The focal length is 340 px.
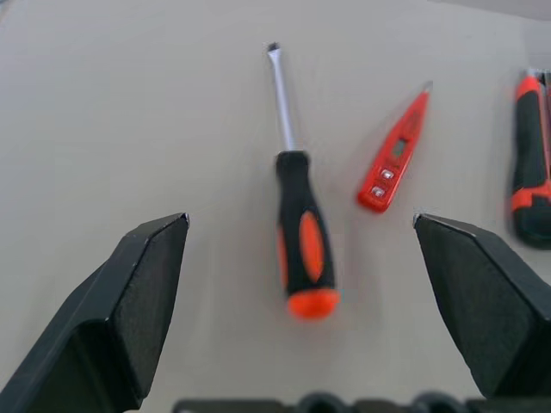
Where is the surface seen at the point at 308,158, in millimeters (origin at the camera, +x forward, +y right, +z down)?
(186, 18, -27)

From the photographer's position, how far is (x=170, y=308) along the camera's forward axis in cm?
8.6

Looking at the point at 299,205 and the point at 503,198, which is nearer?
the point at 299,205

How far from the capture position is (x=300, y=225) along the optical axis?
0.162 m

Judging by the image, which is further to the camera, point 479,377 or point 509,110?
point 509,110

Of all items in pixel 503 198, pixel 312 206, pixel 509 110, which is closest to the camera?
pixel 312 206

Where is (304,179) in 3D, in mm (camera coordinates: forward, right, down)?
(177, 15, -15)

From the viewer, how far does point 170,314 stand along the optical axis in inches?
3.36

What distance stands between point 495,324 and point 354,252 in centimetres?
11.2

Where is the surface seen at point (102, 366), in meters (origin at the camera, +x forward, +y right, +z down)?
(0.061, -0.031, 0.028)

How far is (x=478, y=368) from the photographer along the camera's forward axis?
7.2cm

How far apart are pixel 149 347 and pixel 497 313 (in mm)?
70

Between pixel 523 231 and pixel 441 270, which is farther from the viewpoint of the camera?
pixel 523 231

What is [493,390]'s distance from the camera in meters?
0.067

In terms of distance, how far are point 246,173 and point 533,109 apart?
0.210m

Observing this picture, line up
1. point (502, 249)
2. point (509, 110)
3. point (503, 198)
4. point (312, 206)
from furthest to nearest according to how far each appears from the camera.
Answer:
point (509, 110)
point (503, 198)
point (312, 206)
point (502, 249)

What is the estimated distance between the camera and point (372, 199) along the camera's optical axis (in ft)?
0.606

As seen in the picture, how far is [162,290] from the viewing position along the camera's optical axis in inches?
3.09

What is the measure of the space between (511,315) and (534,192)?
0.180m

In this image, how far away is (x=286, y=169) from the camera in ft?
0.595

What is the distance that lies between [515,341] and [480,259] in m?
0.017

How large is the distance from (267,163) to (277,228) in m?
0.040

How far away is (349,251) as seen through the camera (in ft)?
0.583
